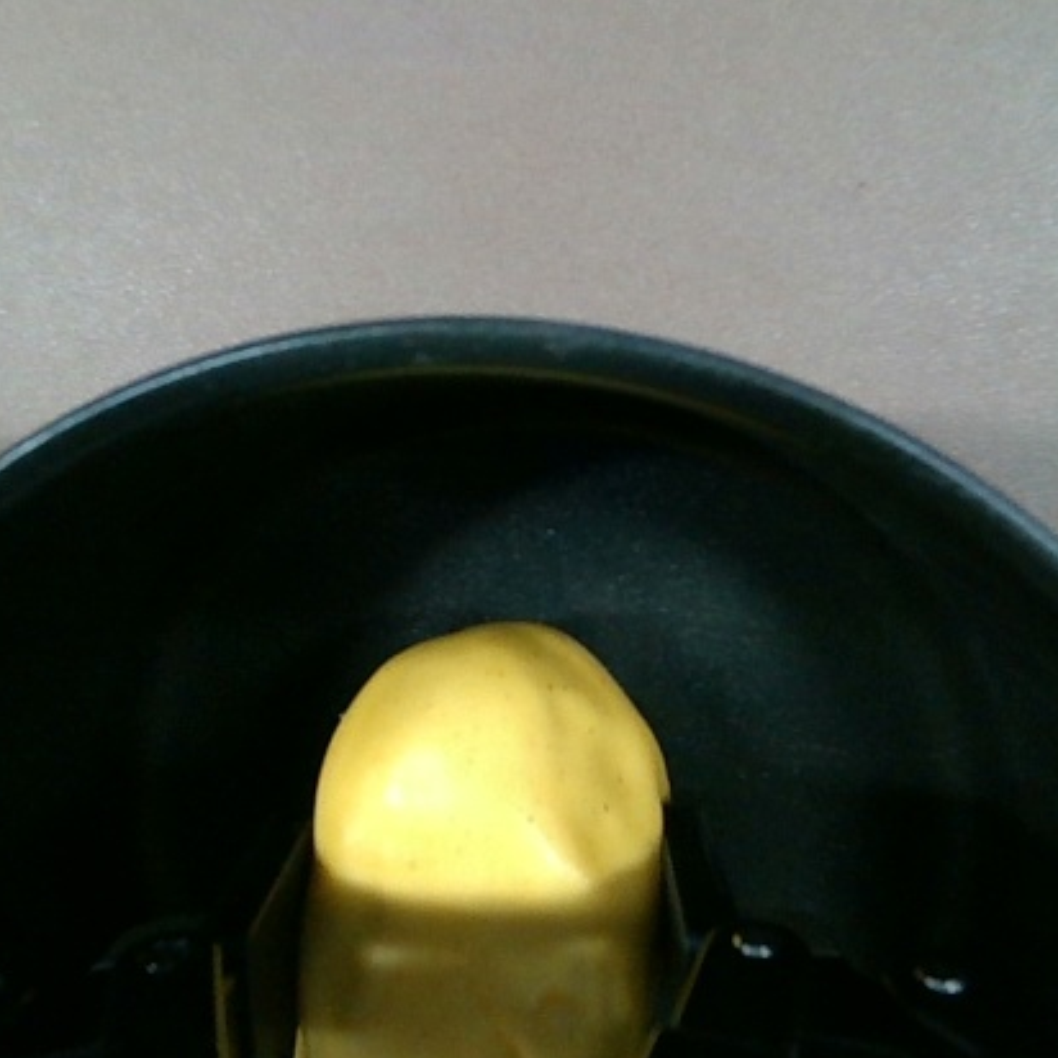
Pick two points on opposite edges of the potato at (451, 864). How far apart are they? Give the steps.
True size: about 5.1 cm
Edges: (312, 864), (668, 864)
Size in pixels = 668 - 312 = 356 px
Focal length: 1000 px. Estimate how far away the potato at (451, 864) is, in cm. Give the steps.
Depth = focal length * true size / size in pixels = 1000 * 5.1 / 356 = 14.3 cm
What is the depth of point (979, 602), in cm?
13.3
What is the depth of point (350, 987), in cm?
13.4
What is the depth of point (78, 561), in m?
0.127
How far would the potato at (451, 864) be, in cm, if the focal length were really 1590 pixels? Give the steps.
Depth = focal length * true size / size in pixels = 1590 * 5.1 / 356 = 22.8 cm
